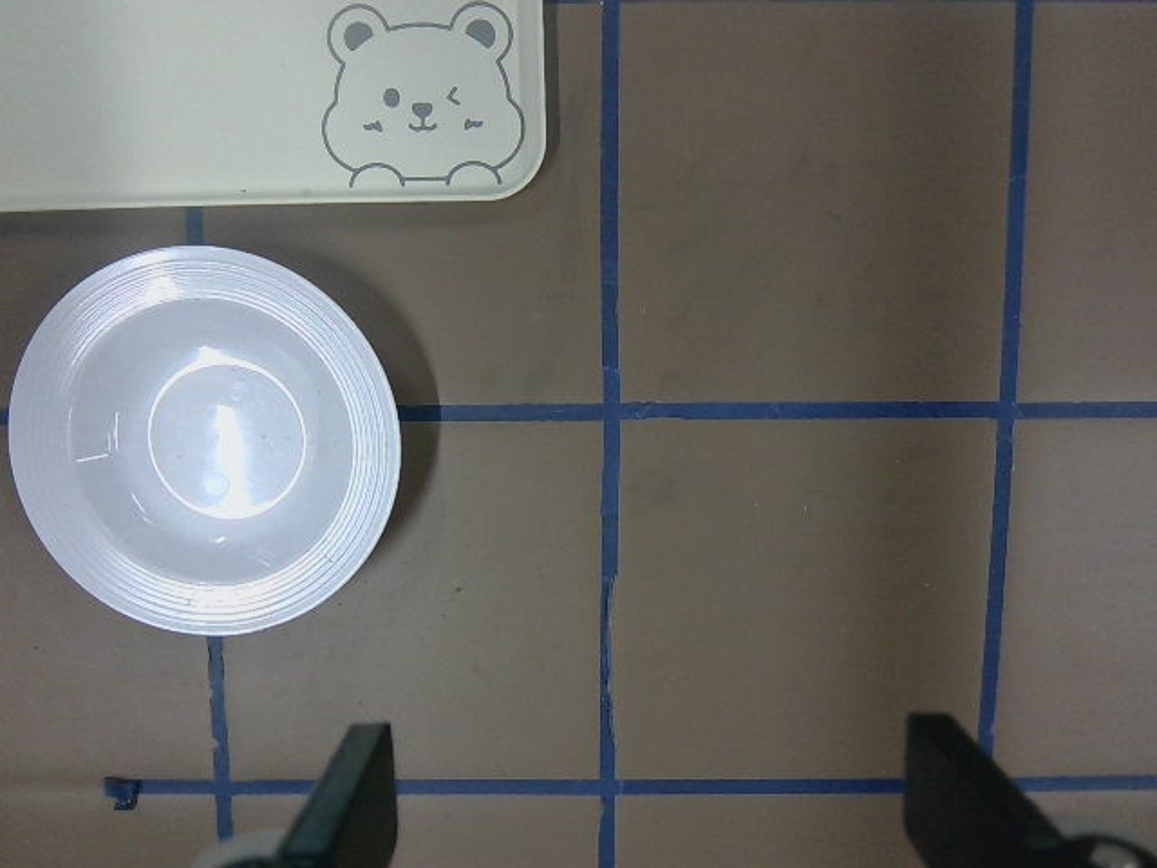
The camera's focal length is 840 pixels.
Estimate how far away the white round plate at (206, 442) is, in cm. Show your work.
Physical size ≈ 22.1 cm
Opposite edges: (204, 246), (204, 633)
Apparent size = 633 − 246 = 387 px
Depth = focal length × physical size / apparent size = 840 × 22.1 / 387 = 48.0 cm
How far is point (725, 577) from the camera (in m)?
0.512
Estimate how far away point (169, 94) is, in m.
0.475
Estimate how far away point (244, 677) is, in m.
0.519
